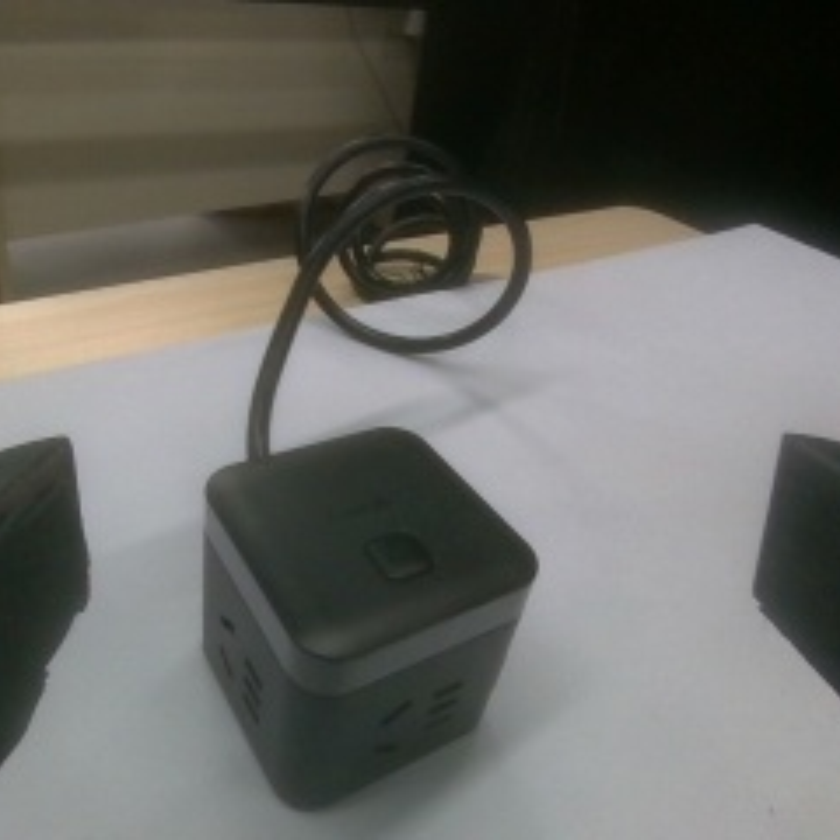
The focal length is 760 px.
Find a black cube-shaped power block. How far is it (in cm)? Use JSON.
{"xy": [369, 575], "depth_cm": 15.5}
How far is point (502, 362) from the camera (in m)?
0.35
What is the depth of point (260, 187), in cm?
156.7
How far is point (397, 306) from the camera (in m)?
0.38
